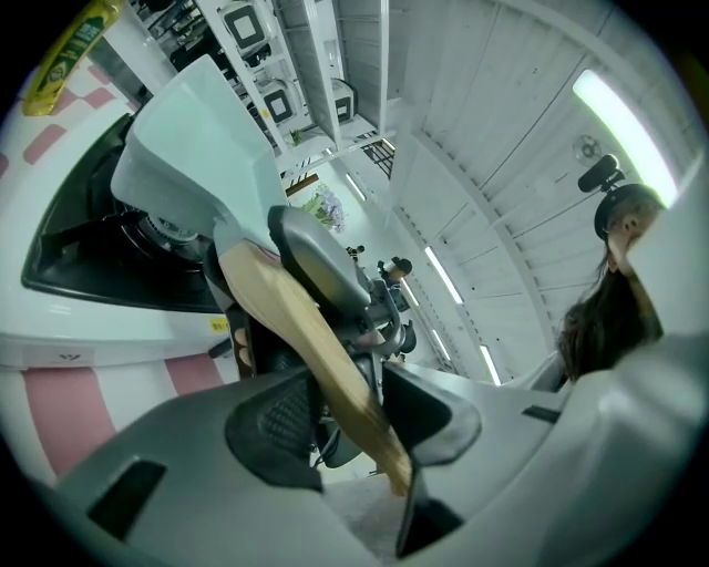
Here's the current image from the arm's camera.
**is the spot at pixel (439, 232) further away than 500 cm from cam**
No.

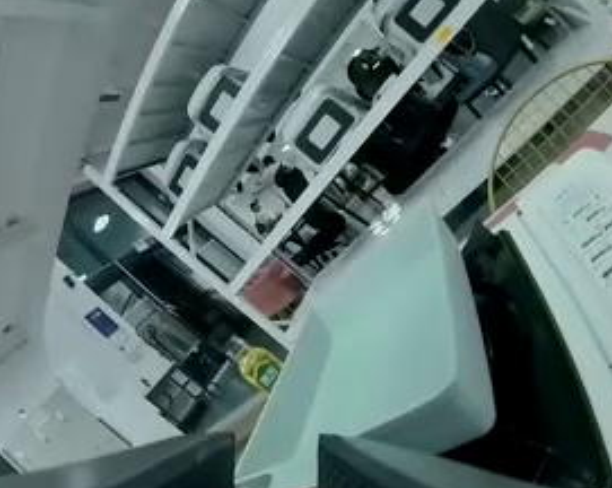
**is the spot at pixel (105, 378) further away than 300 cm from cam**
Yes.

